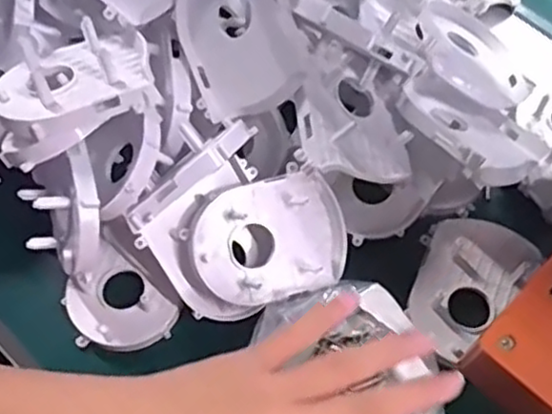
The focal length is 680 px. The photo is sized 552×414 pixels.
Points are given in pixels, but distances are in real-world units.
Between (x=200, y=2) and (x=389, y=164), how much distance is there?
134 millimetres

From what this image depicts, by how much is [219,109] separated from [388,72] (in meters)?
0.095

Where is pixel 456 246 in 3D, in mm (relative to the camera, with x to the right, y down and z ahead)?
(102, 23, 383)

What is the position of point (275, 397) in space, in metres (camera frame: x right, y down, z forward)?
(0.000, 0.079, 0.275)

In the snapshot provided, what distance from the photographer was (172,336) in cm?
37.2

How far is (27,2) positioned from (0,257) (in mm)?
141

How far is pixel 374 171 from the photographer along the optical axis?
35.9 centimetres

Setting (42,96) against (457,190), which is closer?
(42,96)

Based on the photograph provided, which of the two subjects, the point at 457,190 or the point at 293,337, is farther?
the point at 457,190

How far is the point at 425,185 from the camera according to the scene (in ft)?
1.246

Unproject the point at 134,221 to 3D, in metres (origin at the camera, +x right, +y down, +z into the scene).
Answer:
(-0.071, 0.008, 0.342)

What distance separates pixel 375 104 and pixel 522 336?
0.149 meters

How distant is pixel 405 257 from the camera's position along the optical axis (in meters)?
0.391

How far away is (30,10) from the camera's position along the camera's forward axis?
14.60 inches

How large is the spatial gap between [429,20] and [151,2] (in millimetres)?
163

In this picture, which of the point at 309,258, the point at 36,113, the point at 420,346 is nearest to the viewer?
the point at 420,346

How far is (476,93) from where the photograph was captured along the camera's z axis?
40.2 cm

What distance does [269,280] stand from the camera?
362 millimetres

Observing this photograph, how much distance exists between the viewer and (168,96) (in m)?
0.379

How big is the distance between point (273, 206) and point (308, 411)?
12.4cm

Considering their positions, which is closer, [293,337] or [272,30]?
[293,337]

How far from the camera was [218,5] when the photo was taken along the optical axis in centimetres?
37.3

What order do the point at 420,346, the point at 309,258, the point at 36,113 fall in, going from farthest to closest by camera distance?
the point at 309,258
the point at 36,113
the point at 420,346
